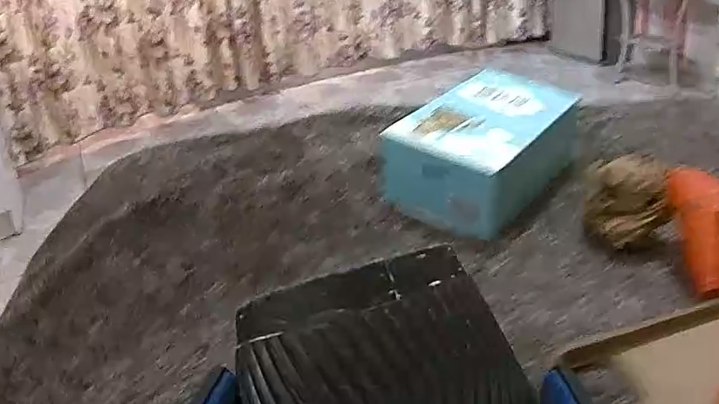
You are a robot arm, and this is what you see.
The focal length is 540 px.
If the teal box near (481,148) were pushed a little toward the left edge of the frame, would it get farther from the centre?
no

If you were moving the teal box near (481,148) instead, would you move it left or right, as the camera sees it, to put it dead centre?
left

